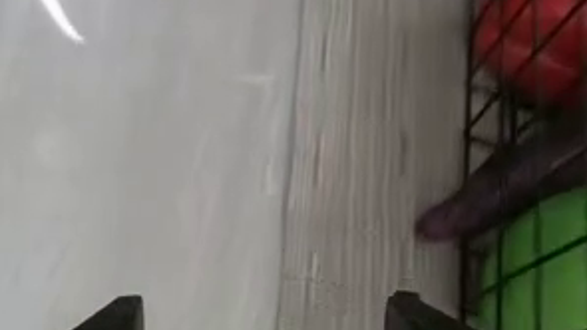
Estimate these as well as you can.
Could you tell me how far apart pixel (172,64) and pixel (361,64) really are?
Roughly 0.092 m.

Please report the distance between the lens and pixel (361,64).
Looks like 0.318 m.

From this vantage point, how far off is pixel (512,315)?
I'd say 0.245 m.

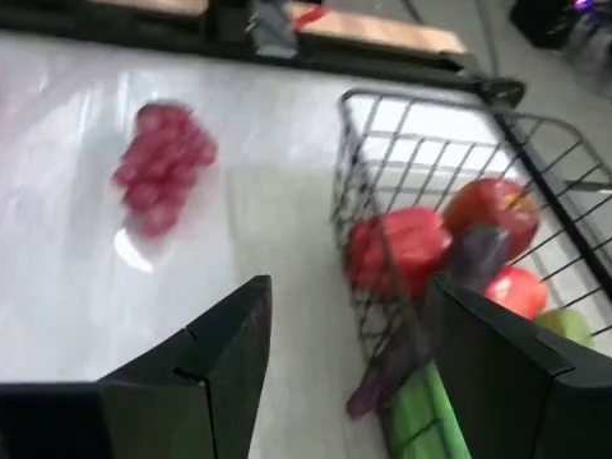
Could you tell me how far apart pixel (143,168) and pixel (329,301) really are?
Roughly 0.180 m.

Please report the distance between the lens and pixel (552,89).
Looks like 2.653 m.

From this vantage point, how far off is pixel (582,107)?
I'd say 2.588 m.

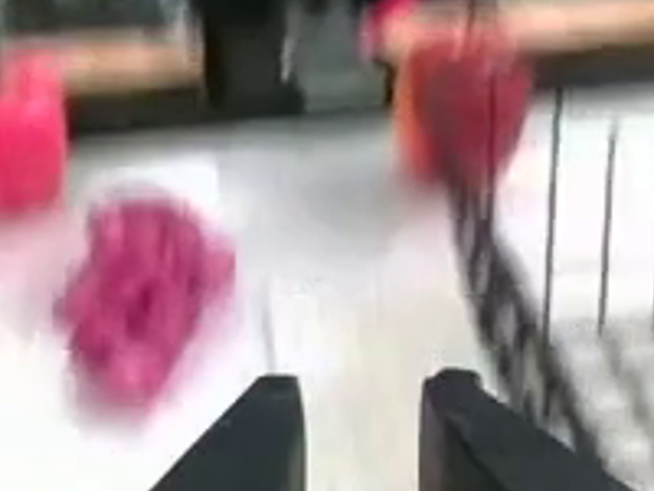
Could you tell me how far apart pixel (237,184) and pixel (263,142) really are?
Roughly 0.055 m.

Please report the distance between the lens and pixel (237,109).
Looks like 0.673 m.

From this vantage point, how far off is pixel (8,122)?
I'd say 0.553 m.

